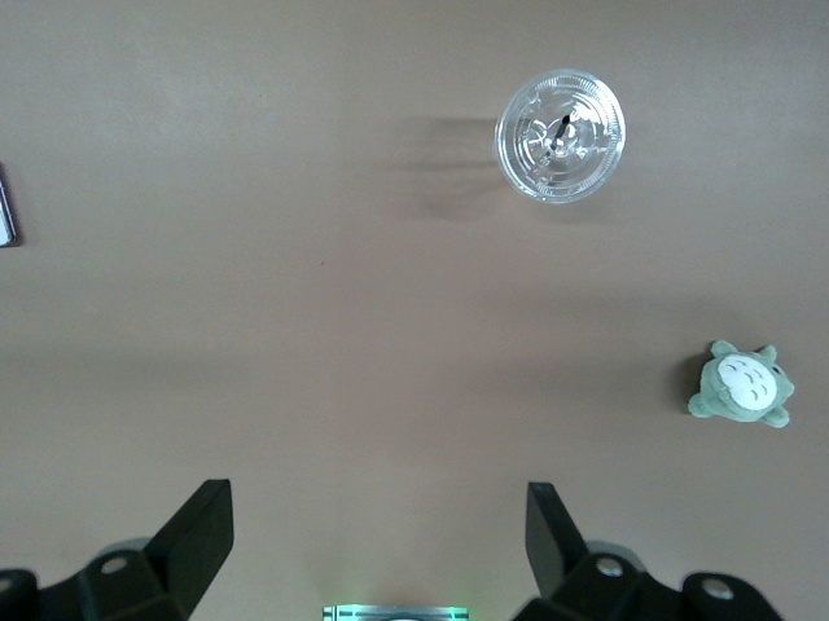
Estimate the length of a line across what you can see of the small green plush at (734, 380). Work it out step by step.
Actual span: about 10.0 cm
Edge pixels: (701, 376), (793, 389)
Apparent span = sqrt((793 - 701)^2 + (389 - 376)^2) = 93 px
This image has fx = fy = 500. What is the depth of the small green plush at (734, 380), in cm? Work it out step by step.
Distance = focal length * actual span / apparent span = 500 * 10.0 / 93 = 53.8 cm
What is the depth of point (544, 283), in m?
0.559
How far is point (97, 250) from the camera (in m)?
0.538
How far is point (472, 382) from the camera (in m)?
0.589
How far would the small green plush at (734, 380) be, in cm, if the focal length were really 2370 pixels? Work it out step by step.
Distance = focal length * actual span / apparent span = 2370 * 10.0 / 93 = 254.8 cm
